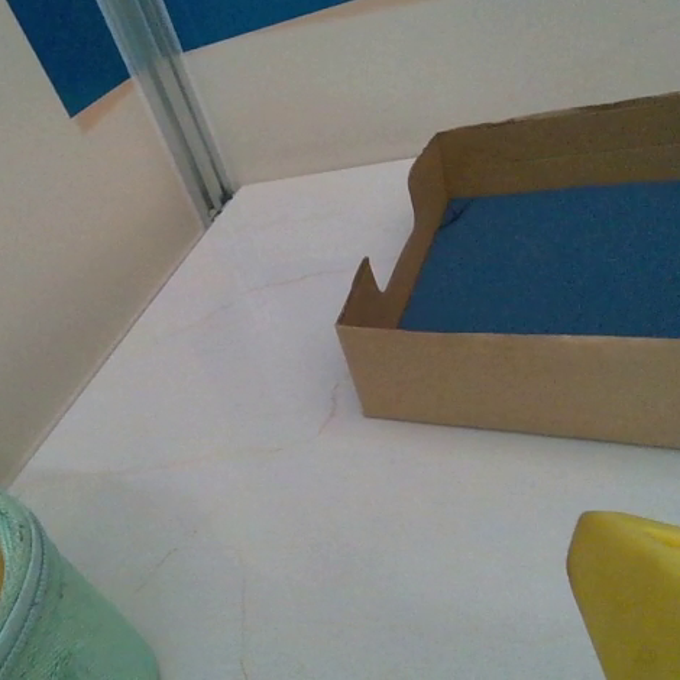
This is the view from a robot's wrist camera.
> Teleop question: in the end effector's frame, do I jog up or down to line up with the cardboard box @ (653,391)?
down
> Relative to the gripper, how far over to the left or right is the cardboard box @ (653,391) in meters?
right 0.13
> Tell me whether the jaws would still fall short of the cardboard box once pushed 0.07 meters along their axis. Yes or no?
Yes.
